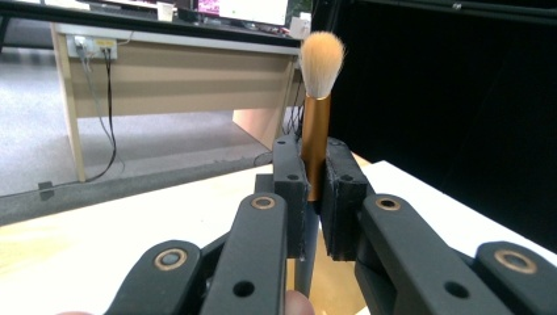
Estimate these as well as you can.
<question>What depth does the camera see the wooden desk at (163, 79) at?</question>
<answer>~4.6 feet</answer>
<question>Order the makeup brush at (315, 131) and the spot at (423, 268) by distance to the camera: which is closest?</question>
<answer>the spot at (423, 268)</answer>
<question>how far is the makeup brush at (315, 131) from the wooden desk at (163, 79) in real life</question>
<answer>~4.9 feet</answer>
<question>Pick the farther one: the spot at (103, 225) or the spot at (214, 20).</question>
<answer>the spot at (214, 20)</answer>
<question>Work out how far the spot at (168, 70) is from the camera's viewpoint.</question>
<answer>~4.6 feet</answer>
